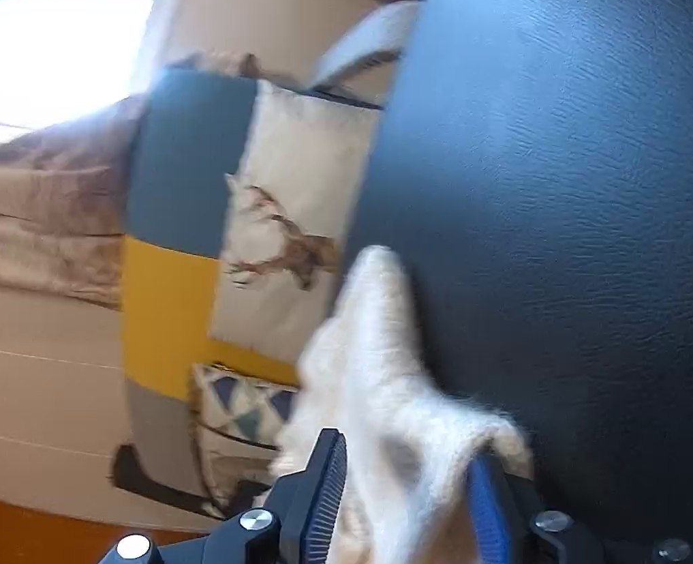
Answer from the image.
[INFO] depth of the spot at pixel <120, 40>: 89.6 centimetres
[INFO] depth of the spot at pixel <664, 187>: 7.8 centimetres
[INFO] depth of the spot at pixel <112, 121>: 75.2 centimetres
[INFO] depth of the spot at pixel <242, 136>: 78.8 centimetres
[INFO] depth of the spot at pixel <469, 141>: 17.5 centimetres
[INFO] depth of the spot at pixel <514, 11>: 15.7 centimetres
